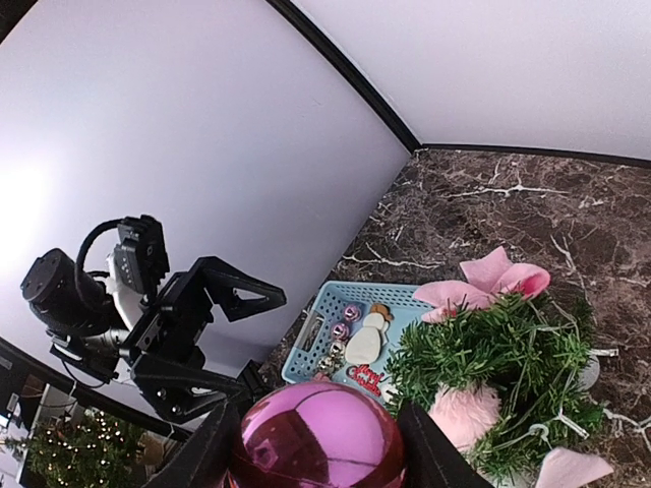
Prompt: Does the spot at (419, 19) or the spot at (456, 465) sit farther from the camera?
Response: The spot at (419, 19).

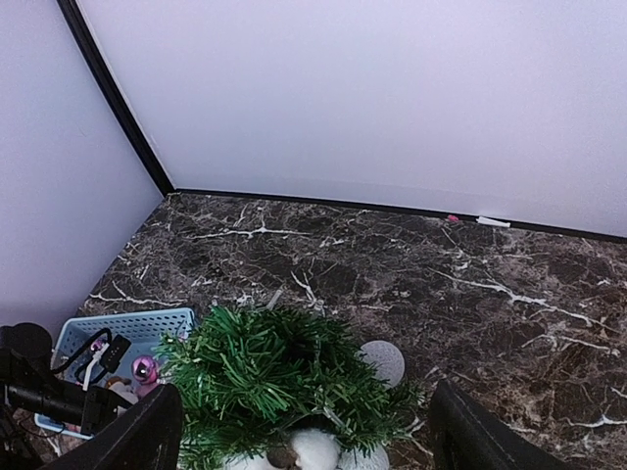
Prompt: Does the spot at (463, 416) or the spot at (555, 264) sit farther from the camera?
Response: The spot at (555, 264).

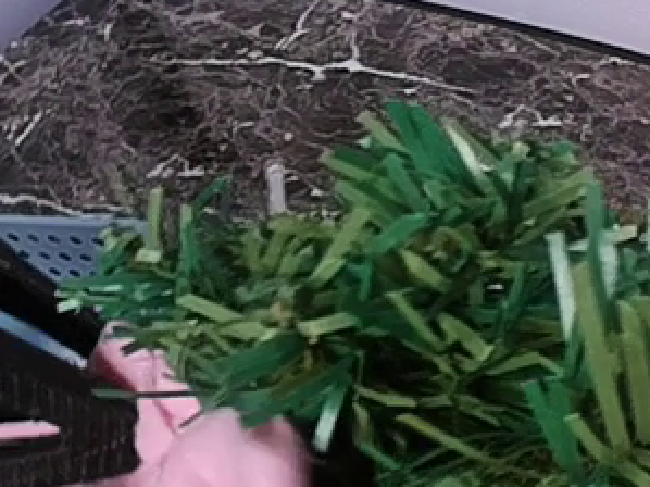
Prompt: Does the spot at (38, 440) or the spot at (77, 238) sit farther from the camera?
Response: The spot at (77, 238).

